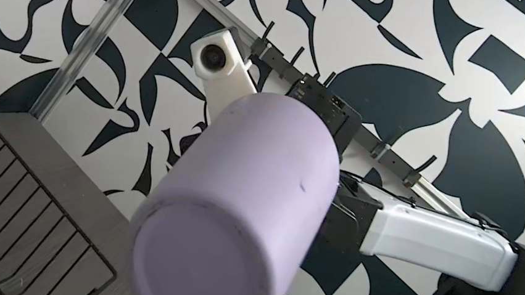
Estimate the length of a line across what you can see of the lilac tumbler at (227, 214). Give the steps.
Real span ≈ 6.3 cm
Endpoints: (162, 179), (304, 256)
Span in the image = √((304 − 162)² + (256 − 179)²) = 162 px
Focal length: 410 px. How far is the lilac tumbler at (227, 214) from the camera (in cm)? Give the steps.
Distance = focal length × real span / span in the image = 410 × 6.3 / 162 = 15.9 cm
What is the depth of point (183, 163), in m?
0.17
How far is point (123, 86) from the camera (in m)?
0.97
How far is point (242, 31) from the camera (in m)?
0.88
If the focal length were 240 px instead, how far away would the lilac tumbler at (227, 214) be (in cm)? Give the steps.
Distance = focal length × real span / span in the image = 240 × 6.3 / 162 = 9.3 cm
